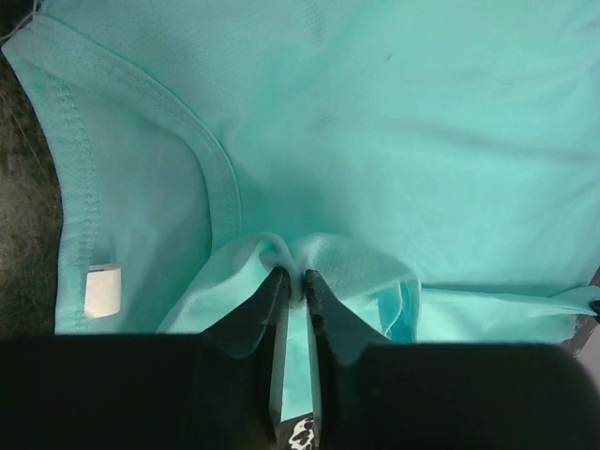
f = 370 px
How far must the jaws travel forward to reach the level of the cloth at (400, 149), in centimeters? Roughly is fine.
9 centimetres

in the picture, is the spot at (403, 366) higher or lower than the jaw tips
lower

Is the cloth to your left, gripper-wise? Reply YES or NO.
NO

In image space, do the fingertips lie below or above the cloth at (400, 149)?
below

